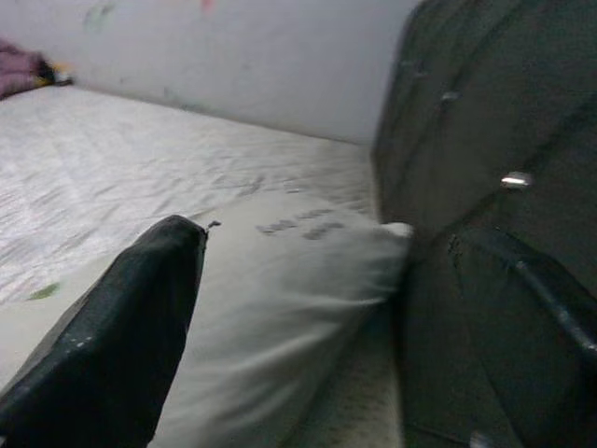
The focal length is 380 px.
Input: Is the surface at <212, 201> further away from the camera than the surface at <323, 266>? Reply YES or NO.
Output: YES
Input: Is the surface at <238, 229> in front of the surface at <143, 373>, as seen from the camera? Reply YES or NO.
Output: NO
Input: From this vantage point, how far off is the pillow near <280, 271>?
Output: 18.2 inches
Input: Which one is closer to the lens, the surface at <187, 229> or the surface at <329, 379>, in this image?
Output: the surface at <187, 229>
Input: What's the distance from my viewpoint to the surface at <18, 207>?
Output: 30.1 inches
